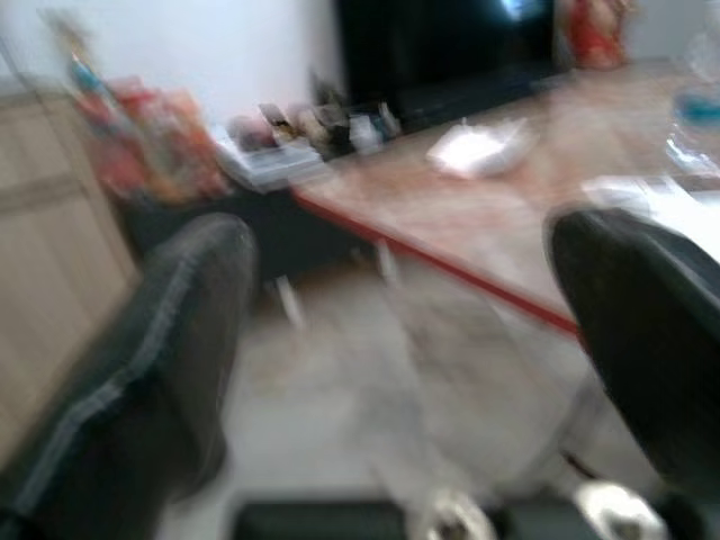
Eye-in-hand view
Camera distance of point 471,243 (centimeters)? 34.7 centimeters or so.
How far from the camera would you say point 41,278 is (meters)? 0.962 meters or so.
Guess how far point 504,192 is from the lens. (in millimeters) 425 millimeters from the camera.
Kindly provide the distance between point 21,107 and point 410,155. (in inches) Around 29.7 inches, point to point.
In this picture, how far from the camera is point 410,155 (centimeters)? Depth: 59.3 centimeters.
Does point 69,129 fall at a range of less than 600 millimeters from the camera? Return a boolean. False
